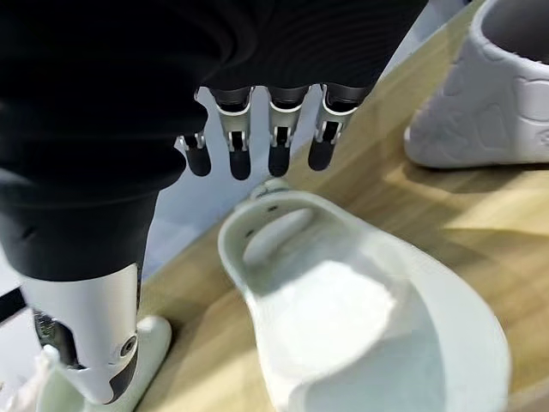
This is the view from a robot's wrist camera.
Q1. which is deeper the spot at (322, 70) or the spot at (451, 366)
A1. The spot at (451, 366).

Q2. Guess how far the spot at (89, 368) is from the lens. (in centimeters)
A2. 9.0 cm.

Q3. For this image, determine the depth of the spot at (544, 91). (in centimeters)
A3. 12.0 cm.

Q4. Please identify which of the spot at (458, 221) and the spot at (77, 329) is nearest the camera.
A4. The spot at (77, 329).

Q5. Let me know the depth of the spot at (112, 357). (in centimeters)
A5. 9.2 cm.

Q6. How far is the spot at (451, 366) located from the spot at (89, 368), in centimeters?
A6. 13.0 cm.

